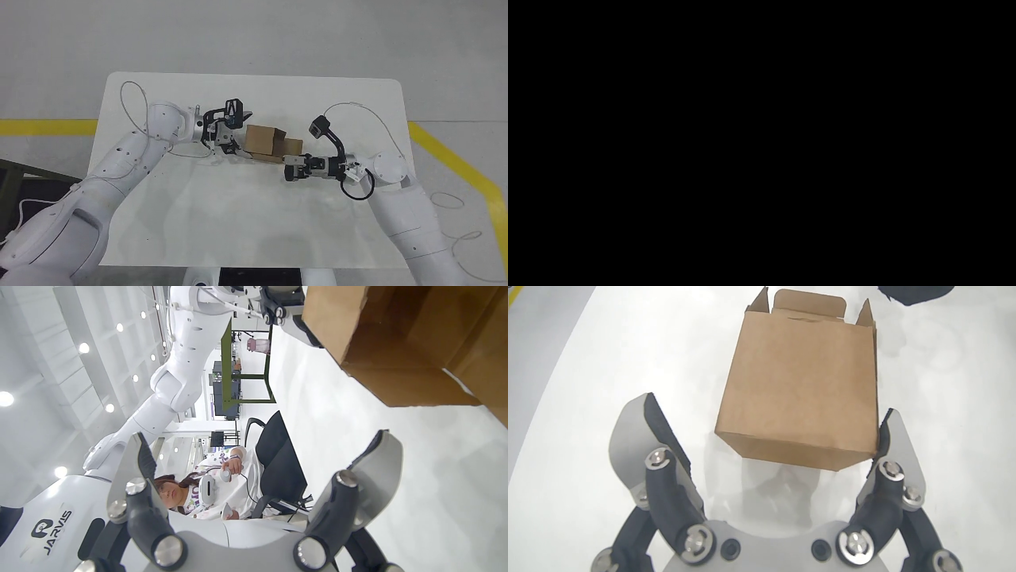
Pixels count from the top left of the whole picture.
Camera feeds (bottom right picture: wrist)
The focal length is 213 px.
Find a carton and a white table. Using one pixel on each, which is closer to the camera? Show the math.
Carton: at (800, 384), depth: about 11.4 cm
White table: at (642, 296), depth: about 25.0 cm
Depths: 11.4 < 25.0
Closer: carton
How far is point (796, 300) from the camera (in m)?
0.200
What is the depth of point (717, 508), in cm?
16.1
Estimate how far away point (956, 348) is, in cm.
22.6
